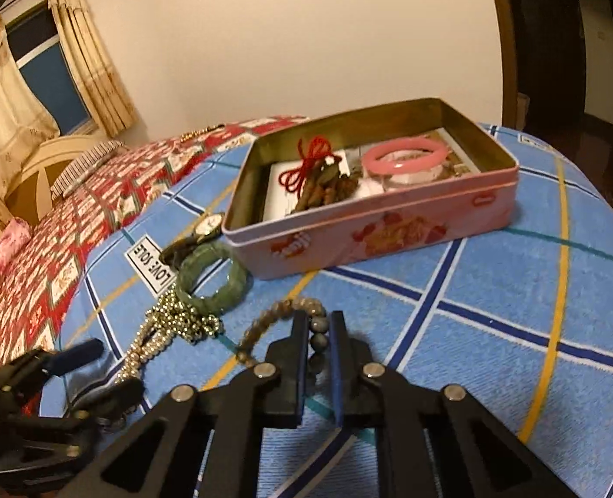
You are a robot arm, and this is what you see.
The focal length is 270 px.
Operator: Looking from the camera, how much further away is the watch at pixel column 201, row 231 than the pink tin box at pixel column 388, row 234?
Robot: 8.7 centimeters
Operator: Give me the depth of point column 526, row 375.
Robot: 8.6 centimeters
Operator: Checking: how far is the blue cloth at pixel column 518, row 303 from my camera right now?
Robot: 11.3 centimeters
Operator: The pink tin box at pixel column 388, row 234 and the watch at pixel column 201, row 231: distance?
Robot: 17.5 centimeters
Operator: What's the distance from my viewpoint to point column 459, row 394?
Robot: 6.0 centimeters
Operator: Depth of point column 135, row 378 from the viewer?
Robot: 12.9 centimeters
